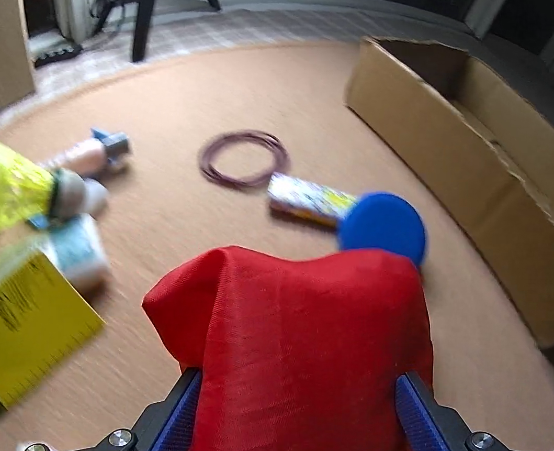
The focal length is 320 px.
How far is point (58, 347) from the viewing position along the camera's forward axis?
0.122 metres

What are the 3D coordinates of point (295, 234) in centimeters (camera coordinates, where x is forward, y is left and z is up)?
(18.5, -1.1, -0.5)

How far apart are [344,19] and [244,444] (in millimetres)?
575

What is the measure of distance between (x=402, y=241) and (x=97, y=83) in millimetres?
302

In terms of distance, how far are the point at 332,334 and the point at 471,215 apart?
0.494 ft

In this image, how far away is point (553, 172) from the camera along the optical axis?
0.243m

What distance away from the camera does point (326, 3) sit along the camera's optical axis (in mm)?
483

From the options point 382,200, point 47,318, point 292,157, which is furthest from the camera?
point 292,157

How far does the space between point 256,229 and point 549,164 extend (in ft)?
1.022

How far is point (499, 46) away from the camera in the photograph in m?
0.685

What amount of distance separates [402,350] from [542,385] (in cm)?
15.7

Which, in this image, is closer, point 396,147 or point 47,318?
point 47,318

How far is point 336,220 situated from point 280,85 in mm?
164

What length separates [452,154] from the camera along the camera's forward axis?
19.1 cm

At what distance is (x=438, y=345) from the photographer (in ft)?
0.514

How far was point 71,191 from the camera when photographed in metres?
0.147

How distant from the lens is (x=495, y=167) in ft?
0.542

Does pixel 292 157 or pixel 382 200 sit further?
pixel 292 157

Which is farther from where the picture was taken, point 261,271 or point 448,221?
point 448,221

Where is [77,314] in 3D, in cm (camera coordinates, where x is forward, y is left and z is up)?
(13.0, 9.7, -3.8)

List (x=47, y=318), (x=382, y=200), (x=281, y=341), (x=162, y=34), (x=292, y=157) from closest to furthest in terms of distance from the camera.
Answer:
(x=281, y=341) → (x=47, y=318) → (x=382, y=200) → (x=292, y=157) → (x=162, y=34)

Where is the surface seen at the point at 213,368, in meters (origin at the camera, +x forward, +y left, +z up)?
(0.086, 0.019, -0.041)

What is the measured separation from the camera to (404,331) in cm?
10.9
